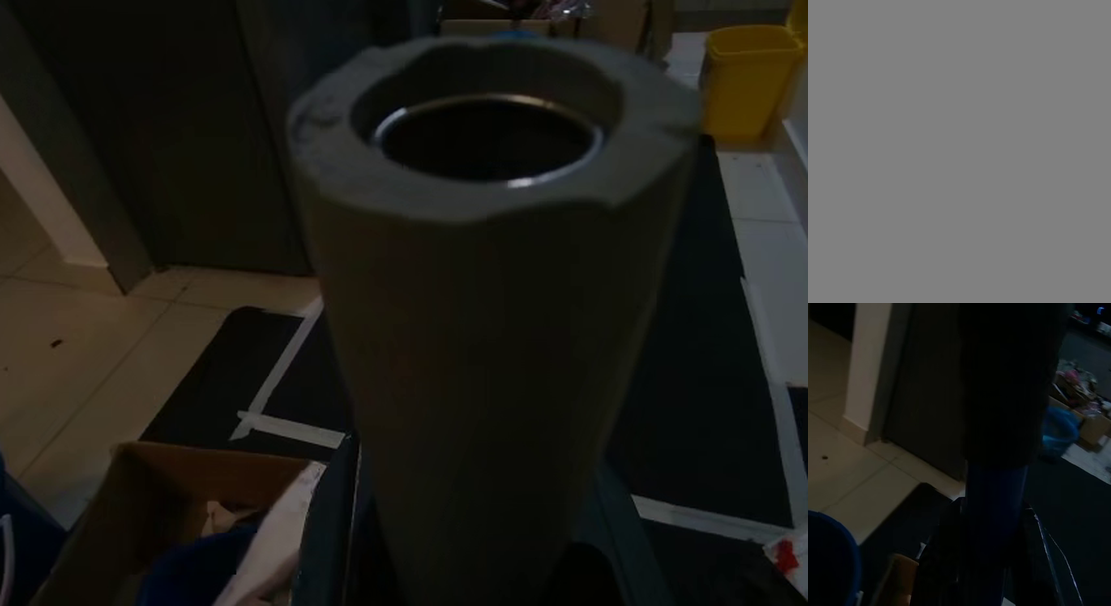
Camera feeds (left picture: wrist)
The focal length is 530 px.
range to the grey broom handle at (490, 250) (inches) = 1.6
point (114, 377) depth (inches) = 44.1
point (323, 517) ↔ the grey broom handle at (490, 250) distance (inches) = 1.8
